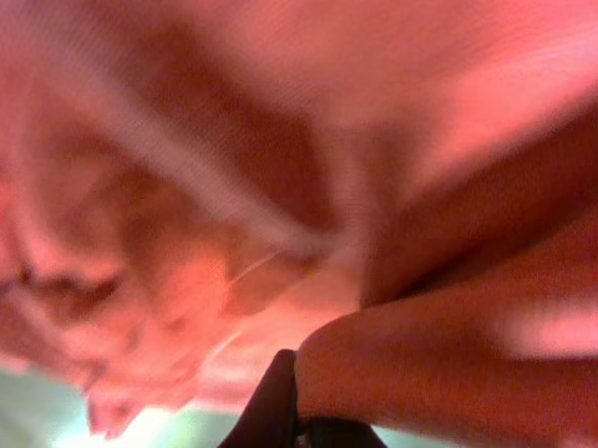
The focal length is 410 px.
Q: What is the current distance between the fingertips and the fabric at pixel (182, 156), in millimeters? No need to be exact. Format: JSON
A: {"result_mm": 60}
